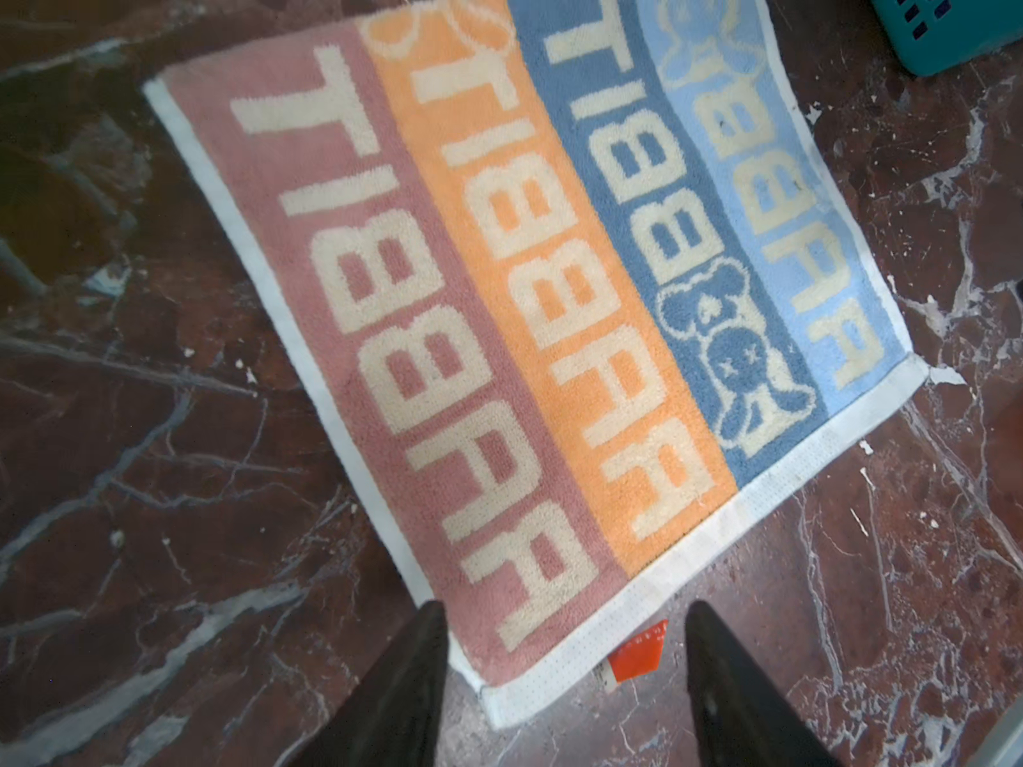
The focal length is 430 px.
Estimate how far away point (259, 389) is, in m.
0.152
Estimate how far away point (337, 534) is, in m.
0.153
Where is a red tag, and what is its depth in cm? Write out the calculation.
Location: (637, 654)
Edge pixels: (600, 681), (664, 641)
Apparent size = √((664 − 600)² + (681 − 641)²) = 75 px
True size ≈ 3.0 cm
Distance = focal length × true size / apparent size = 430 × 3.0 / 75 = 17.2 cm
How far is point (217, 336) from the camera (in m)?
0.151
